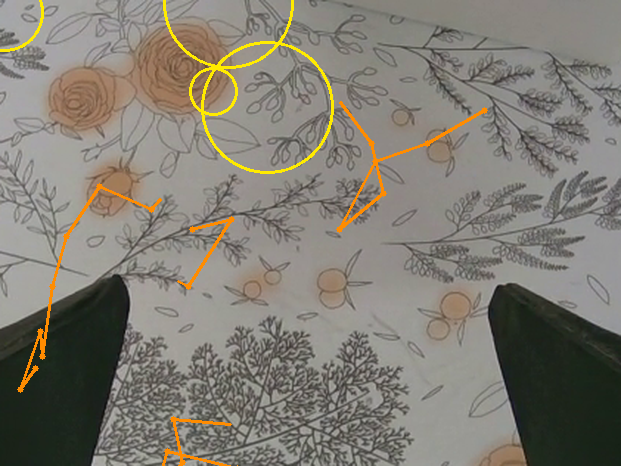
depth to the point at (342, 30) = 234 mm
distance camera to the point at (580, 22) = 209 mm
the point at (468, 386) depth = 217 mm
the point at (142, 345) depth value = 218 mm
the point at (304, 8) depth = 235 mm
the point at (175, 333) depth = 219 mm
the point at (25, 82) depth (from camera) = 230 mm
